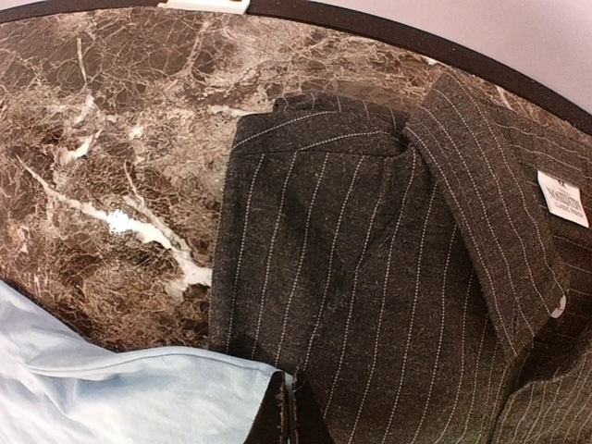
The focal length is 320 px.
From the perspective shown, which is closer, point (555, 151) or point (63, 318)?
point (555, 151)

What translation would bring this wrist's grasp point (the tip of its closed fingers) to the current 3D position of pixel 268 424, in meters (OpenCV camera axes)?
(-0.005, -0.005, -0.030)

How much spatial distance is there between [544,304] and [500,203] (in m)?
0.05

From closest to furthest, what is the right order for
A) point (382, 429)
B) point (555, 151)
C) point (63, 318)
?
point (382, 429) → point (555, 151) → point (63, 318)

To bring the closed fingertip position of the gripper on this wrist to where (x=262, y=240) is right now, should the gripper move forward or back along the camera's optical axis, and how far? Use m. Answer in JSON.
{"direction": "forward", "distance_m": 0.020}

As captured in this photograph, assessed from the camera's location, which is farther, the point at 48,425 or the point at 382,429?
the point at 48,425

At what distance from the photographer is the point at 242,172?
0.377ft

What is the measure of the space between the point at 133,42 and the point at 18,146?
102 mm

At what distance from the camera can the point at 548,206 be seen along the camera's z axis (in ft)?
0.34

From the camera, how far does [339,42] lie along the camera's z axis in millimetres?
150

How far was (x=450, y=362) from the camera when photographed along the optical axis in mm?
97

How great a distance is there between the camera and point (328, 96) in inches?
5.01

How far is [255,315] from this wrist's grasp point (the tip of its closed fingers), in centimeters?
2.9

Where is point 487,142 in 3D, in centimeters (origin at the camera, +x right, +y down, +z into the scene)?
(7.7, -3.1, 10.4)

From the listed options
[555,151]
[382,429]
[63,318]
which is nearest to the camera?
[382,429]

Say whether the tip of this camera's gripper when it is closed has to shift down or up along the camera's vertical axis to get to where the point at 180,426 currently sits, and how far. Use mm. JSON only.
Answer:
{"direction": "down", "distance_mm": 36}

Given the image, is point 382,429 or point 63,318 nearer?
point 382,429

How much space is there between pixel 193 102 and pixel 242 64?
3.2 cm

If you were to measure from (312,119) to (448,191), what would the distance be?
0.06 m

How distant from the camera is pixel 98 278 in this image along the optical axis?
0.14 m

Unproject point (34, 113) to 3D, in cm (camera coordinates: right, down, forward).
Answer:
(-16.6, -7.2, 15.3)

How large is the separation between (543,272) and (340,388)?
9.3 cm

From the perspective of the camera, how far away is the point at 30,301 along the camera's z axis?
0.460 ft

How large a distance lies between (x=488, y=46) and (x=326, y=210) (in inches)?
6.77

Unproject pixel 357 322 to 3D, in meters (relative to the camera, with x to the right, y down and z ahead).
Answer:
(0.025, 0.035, 0.107)

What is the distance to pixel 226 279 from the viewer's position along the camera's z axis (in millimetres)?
115

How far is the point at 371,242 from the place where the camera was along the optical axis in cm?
11.5
